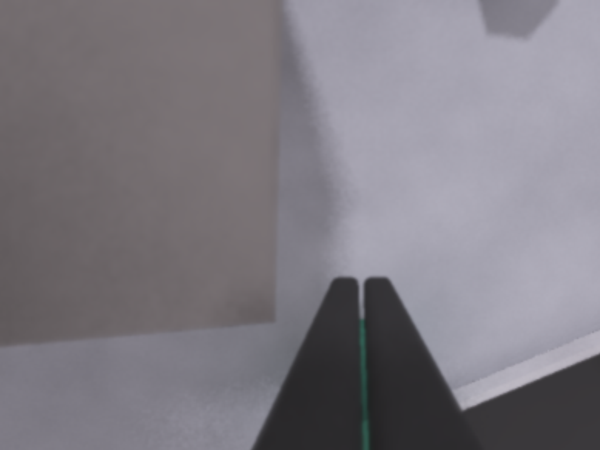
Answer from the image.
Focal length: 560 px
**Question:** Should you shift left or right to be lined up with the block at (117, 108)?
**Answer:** left

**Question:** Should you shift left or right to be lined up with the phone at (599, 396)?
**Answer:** right

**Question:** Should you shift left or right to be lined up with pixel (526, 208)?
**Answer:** right

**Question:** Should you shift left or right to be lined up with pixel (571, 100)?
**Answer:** right

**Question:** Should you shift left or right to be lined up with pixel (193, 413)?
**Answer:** left

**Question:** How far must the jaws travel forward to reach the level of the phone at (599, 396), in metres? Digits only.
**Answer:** 0.04

